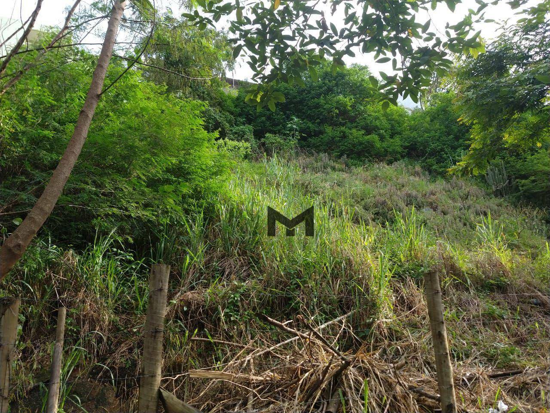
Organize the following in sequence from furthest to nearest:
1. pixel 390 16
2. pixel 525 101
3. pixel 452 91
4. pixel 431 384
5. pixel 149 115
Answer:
pixel 452 91
pixel 525 101
pixel 149 115
pixel 431 384
pixel 390 16

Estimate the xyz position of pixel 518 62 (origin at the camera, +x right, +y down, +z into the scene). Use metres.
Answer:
(4.67, -2.76, 6.88)

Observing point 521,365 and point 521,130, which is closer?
point 521,365

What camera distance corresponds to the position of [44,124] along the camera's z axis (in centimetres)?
334

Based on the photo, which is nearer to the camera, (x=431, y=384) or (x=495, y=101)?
(x=431, y=384)

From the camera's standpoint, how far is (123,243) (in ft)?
13.6

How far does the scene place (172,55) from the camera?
8500mm

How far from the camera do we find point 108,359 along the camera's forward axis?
306 centimetres

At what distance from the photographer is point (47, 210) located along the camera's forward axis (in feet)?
6.40

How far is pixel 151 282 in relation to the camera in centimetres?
201

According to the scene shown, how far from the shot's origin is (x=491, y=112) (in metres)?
6.35

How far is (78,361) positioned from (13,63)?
2334 millimetres

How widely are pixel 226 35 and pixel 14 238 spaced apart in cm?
814

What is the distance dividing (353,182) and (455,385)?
6617mm

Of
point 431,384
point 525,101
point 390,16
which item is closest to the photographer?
point 390,16

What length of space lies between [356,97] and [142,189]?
1095 cm

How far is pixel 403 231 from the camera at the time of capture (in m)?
5.39

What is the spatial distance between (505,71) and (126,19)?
288 inches

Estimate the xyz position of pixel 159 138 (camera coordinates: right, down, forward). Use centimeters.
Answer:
(-112, -66, 348)

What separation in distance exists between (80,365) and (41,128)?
202cm

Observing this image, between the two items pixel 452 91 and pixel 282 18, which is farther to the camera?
pixel 452 91

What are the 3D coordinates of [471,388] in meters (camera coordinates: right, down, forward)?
(1.37, 1.27, 2.52)

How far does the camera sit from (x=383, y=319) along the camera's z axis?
3459mm
